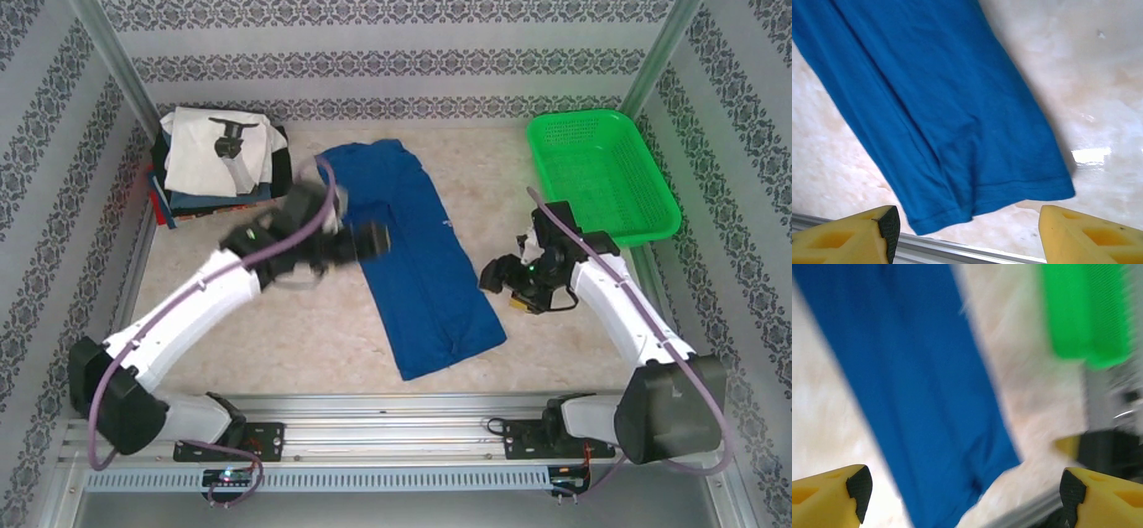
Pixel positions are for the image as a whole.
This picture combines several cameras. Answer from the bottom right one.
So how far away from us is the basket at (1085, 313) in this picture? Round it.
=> 25 inches
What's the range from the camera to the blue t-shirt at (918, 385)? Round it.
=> 13 inches
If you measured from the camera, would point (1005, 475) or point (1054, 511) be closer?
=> point (1005, 475)
